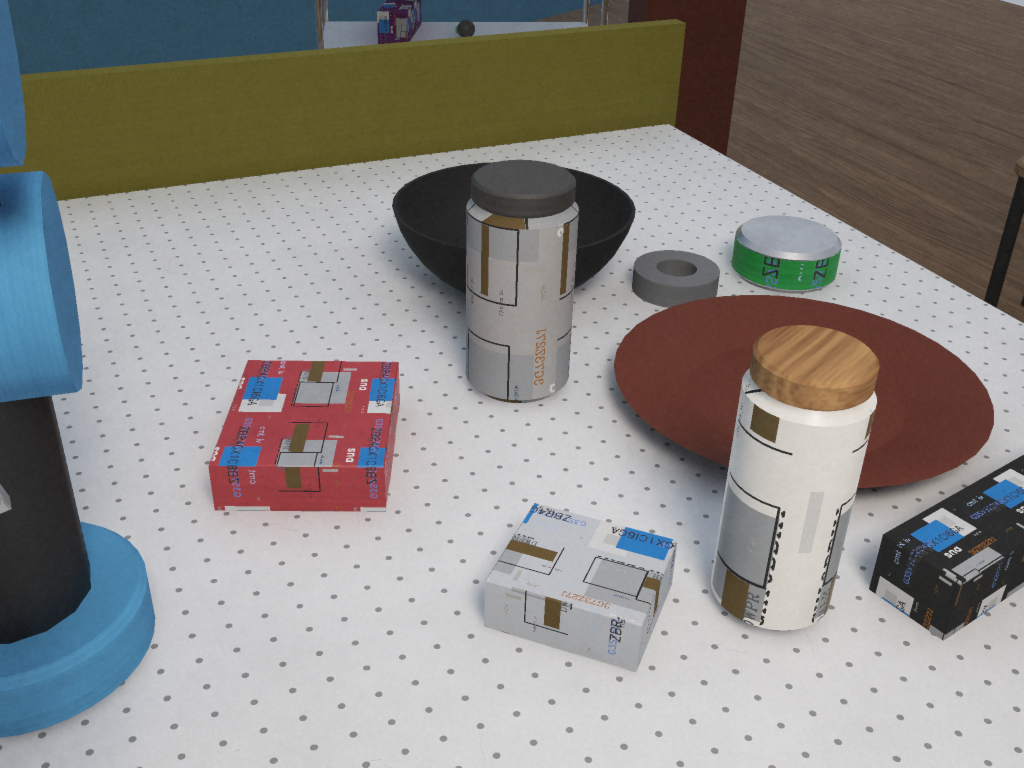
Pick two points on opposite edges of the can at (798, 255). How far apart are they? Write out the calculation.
Actual span ≈ 8.2 cm
Edge pixels: (734, 247), (838, 261)
Span in the image = √((838 - 734)² + (261 - 247)²) = 105 px
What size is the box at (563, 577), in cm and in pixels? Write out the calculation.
Actual span ≈ 8.2 cm
Edge pixels: (499, 558), (661, 607)
Span in the image = √((661 - 499)² + (607 - 558)²) = 169 px
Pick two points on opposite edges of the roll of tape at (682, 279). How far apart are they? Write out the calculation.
Actual span ≈ 6.6 cm
Edge pixels: (633, 279), (718, 279)
Span in the image = 718 - 633 = 85 px
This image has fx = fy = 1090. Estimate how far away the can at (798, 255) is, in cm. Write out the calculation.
Distance = focal length · actual span / span in the image = 1090 · 8.2 / 105 = 85.1 cm
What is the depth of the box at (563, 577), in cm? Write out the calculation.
Distance = focal length · actual span / span in the image = 1090 · 8.2 / 169 = 52.9 cm
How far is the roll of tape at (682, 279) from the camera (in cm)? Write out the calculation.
Distance = focal length · actual span / span in the image = 1090 · 6.6 / 85 = 84.6 cm
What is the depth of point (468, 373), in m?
0.729
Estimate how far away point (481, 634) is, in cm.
53.7
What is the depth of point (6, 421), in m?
0.432
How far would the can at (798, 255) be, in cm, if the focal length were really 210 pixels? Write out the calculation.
Distance = focal length · actual span / span in the image = 210 · 8.2 / 105 = 16.4 cm
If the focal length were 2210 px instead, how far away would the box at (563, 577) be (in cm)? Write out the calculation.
Distance = focal length · actual span / span in the image = 2210 · 8.2 / 169 = 107.2 cm
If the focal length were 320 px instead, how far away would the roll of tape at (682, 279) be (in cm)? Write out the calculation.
Distance = focal length · actual span / span in the image = 320 · 6.6 / 85 = 24.8 cm
